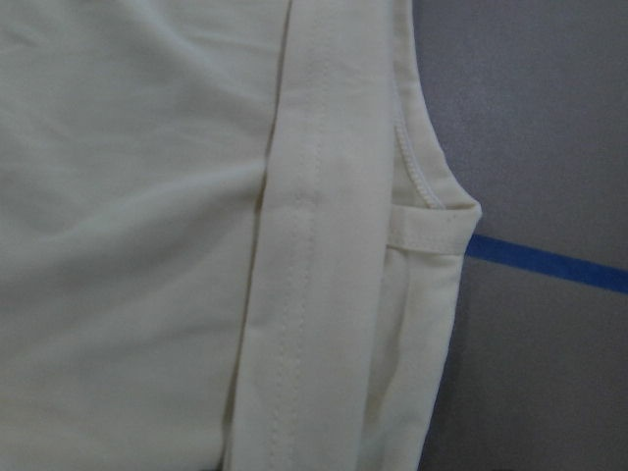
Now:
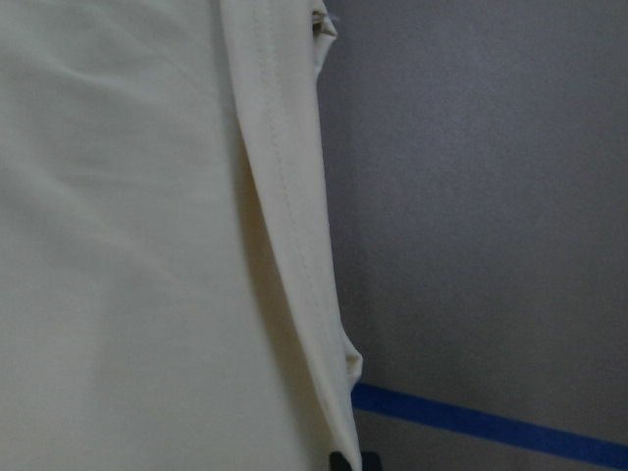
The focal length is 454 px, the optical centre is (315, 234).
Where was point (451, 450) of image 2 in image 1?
[567, 294]
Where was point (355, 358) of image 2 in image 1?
[473, 204]
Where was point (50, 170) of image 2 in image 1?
[179, 30]
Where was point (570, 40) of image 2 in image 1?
out of view
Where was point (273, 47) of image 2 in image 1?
out of view
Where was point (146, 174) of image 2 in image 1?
[266, 39]
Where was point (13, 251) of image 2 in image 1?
[148, 96]
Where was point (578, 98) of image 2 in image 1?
out of view
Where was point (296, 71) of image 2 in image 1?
out of view
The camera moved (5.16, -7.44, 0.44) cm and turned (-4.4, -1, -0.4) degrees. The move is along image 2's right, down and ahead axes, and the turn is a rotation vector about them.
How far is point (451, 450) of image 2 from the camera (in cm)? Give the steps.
Match in image 1: (567, 294)
Lens distortion: small
Without the rotation = (567, 294) rotated by (4.4, 1, 0.4) degrees = (575, 261)
Parallax in y = 261 - 450 = -189 px
Pixels from centre = 261 - 234 = 27 px
Depth = (focal length * move down - pixels from centre * move ahead) / parallax = (454 * (-7.44) - 27 * 0.44) / (-189) = (-3377.76 - 11.88) / (-189) = -3389.64 / (-189) = 17.9 cm
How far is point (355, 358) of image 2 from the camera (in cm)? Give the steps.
Match in image 1: (473, 204)
Lens distortion: small
Without the rotation = (473, 204) rotated by (4.4, 1, 0.4) degrees = (484, 170)
Parallax in y = 170 - 358 = -188 px
Pixels from centre = 170 - 234 = -64 px
Depth = (focal length * move down - pixels from centre * move ahead) / parallax = (454 * (-7.44) - (-64) * 0.44) / (-188) = (-3377.76 - (-28.16)) / (-188) = -3349.6 / (-188) = 17.8 cm
